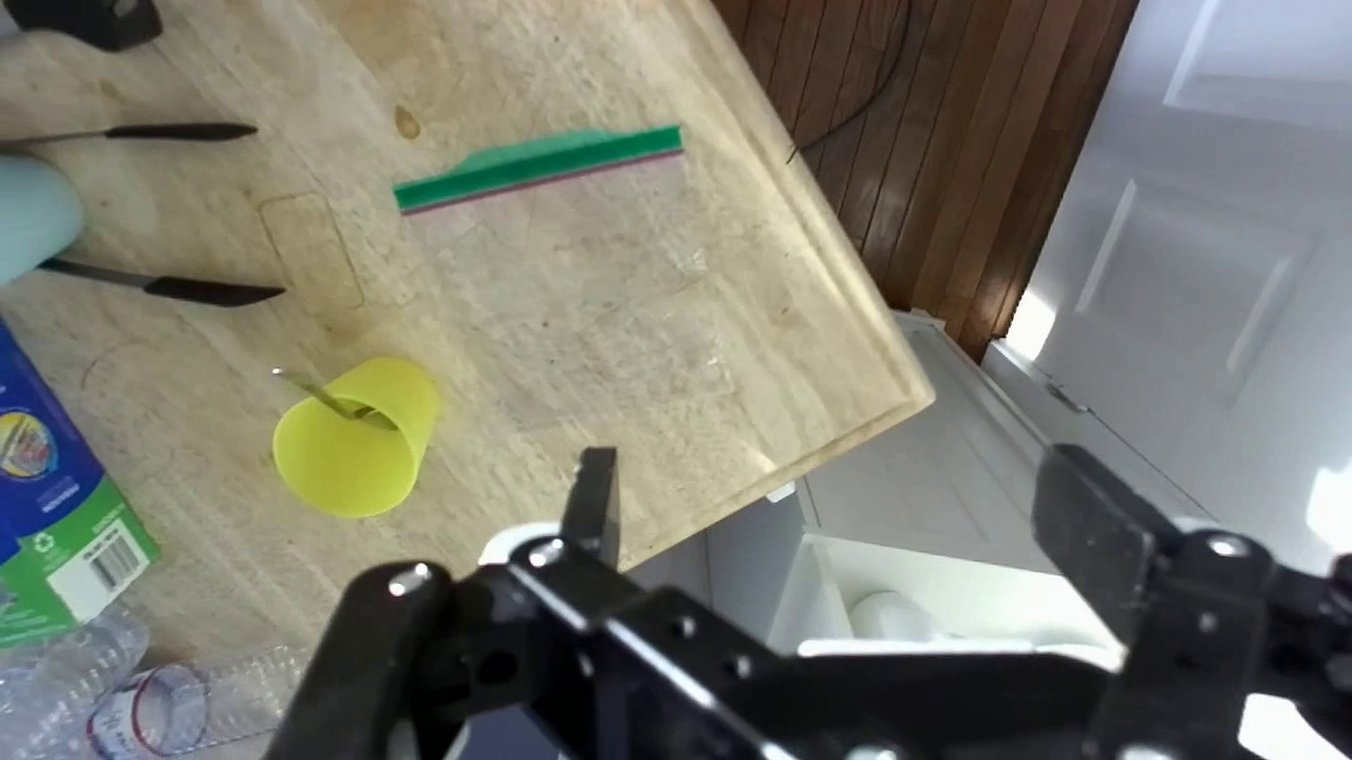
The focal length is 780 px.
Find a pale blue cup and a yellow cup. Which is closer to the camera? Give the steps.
Pale blue cup: at (33, 216), depth ≈ 40.1 cm
Yellow cup: at (360, 454), depth ≈ 46.2 cm
Depths: 40.1 < 46.2
Answer: pale blue cup
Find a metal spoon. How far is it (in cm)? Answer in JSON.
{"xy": [327, 397], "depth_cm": 40.1}
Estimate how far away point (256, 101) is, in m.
0.42
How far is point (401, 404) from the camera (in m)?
0.43
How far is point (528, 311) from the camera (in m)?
0.47
